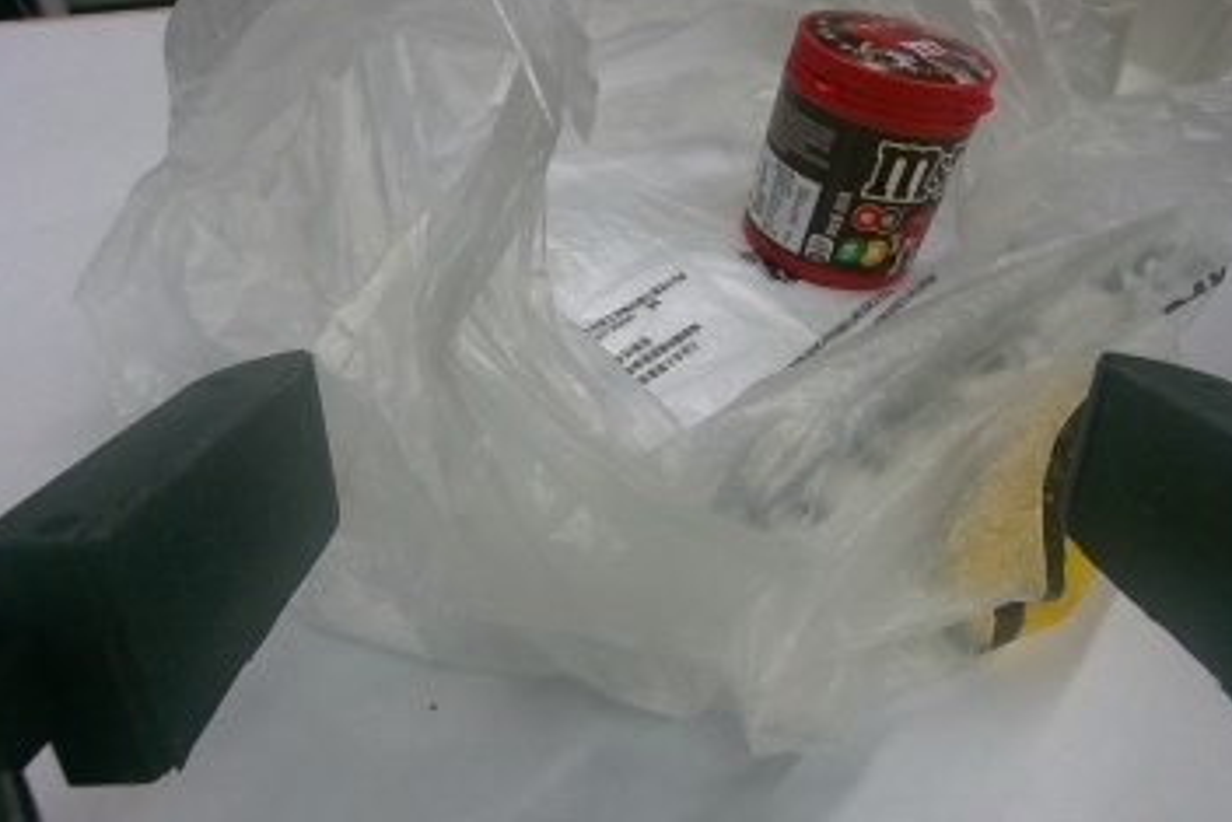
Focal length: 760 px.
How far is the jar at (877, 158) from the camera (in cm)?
24.5
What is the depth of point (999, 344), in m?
0.18
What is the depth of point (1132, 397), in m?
0.07
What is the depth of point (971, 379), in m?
0.18
